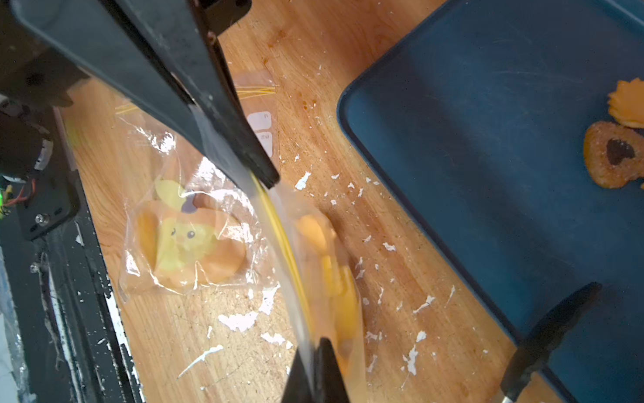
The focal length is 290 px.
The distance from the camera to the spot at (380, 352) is 10.1 inches.
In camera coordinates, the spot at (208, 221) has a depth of 12.0 inches.
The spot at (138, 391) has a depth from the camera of 11.3 inches.
